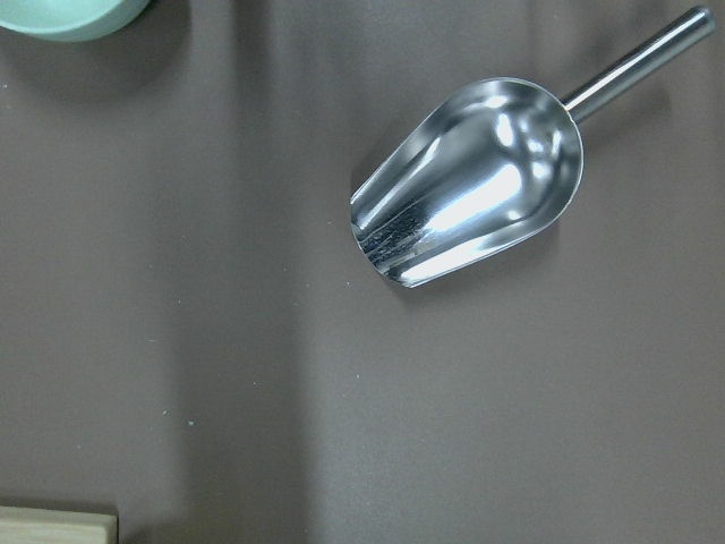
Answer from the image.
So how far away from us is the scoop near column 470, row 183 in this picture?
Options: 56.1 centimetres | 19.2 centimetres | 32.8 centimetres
32.8 centimetres
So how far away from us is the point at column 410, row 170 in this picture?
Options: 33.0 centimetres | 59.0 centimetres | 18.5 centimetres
33.0 centimetres
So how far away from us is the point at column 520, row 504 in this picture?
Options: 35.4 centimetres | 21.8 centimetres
35.4 centimetres
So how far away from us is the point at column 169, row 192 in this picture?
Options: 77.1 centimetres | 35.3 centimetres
35.3 centimetres
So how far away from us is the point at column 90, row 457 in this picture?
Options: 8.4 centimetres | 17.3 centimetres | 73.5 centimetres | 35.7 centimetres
35.7 centimetres
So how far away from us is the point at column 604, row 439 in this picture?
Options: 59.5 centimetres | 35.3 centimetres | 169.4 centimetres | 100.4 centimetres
35.3 centimetres
